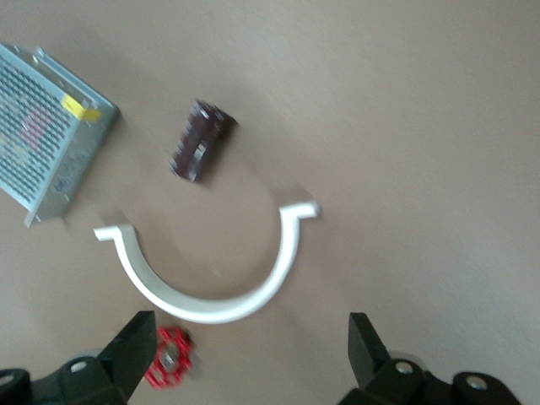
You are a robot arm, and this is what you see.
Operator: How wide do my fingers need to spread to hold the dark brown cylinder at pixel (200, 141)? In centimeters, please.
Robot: about 2.7cm
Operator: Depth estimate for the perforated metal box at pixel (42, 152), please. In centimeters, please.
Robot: about 27.6cm
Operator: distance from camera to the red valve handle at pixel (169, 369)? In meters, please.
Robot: about 0.287m
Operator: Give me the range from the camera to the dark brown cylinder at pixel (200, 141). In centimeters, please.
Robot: about 25.8cm
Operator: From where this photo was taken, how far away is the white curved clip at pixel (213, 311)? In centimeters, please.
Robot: about 29.2cm
